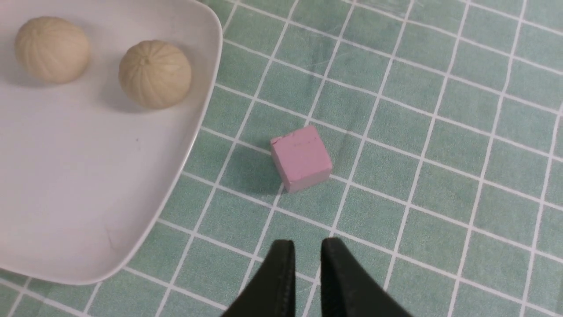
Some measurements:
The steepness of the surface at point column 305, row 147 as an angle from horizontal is 2°.
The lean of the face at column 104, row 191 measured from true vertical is 87°.
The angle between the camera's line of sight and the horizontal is 71°.
